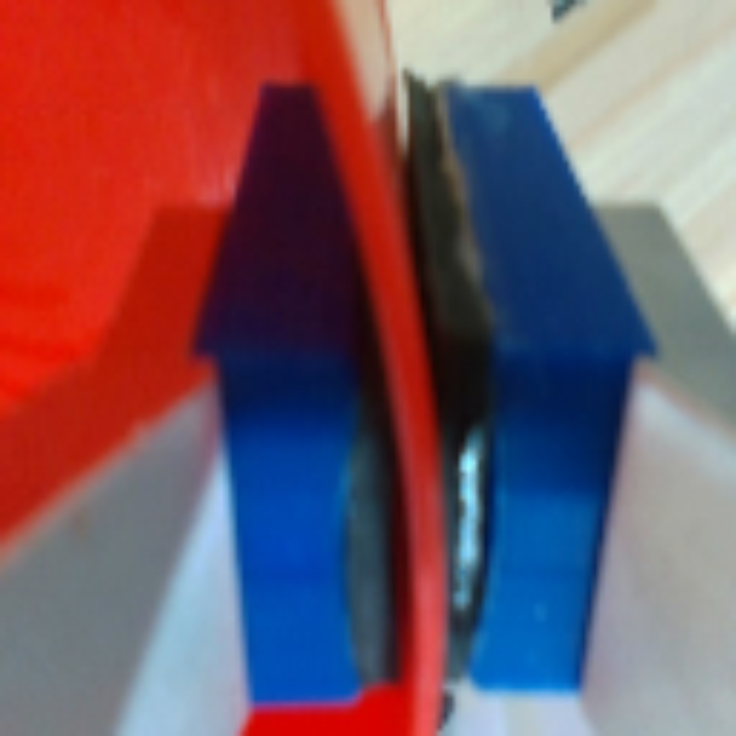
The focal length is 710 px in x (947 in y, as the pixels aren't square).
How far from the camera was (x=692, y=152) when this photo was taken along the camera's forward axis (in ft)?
1.996

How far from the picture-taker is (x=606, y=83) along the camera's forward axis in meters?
0.518

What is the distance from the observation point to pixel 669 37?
0.533 m

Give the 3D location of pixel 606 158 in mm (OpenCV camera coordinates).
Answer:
(183, -120, 553)

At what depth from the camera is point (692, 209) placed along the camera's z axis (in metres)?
0.645

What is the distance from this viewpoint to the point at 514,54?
46.4cm

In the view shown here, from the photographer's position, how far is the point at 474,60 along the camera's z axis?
44.8cm

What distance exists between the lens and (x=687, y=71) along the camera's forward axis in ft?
1.839

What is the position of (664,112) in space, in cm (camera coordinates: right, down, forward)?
(23.3, -15.0, 56.6)

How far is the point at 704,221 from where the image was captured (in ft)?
2.177

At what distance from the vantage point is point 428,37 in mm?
424

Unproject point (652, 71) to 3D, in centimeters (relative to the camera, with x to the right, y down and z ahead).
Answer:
(21.3, -16.6, 53.9)
